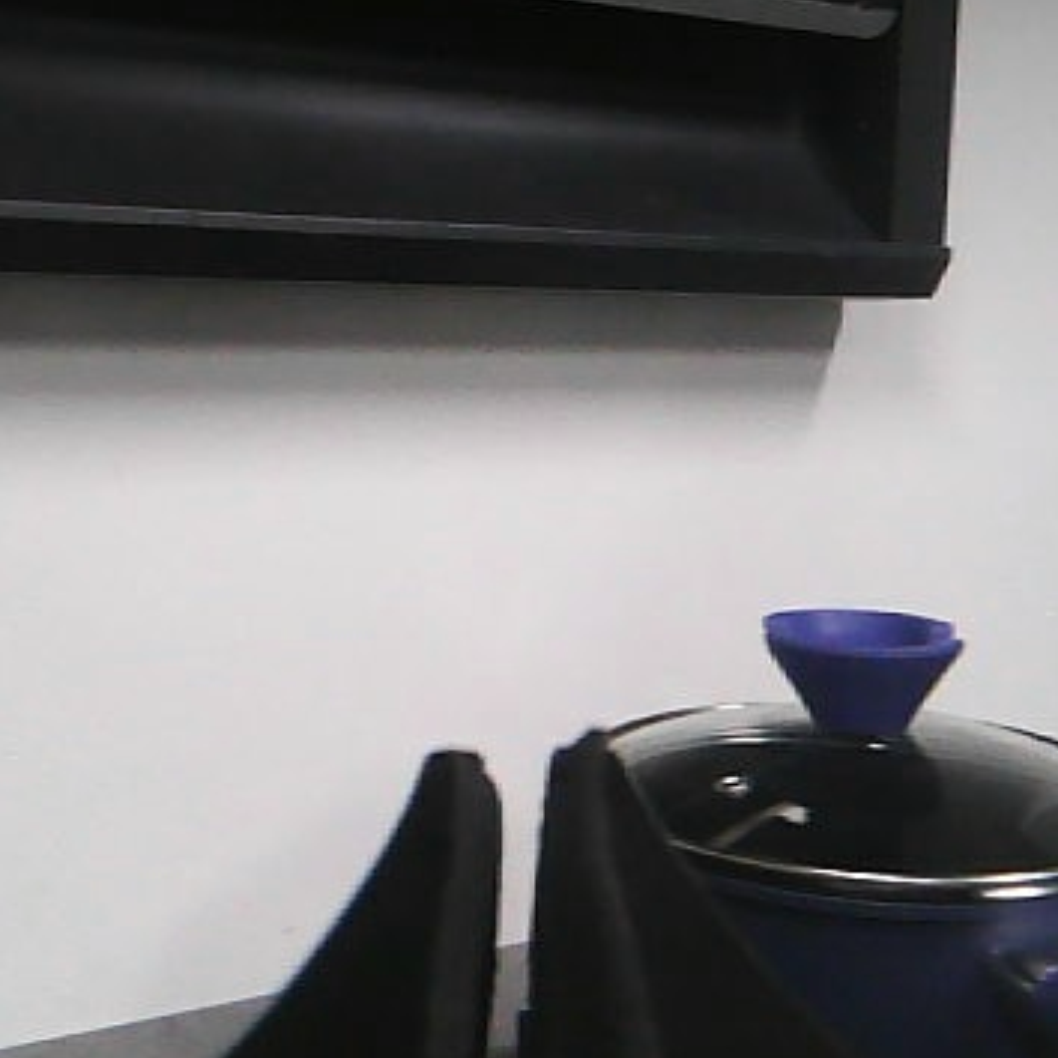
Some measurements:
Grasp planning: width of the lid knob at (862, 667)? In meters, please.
0.044 m
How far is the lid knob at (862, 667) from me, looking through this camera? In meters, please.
0.423 m
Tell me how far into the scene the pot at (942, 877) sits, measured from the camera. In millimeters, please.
371 mm
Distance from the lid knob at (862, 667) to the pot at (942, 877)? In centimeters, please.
6.9 cm
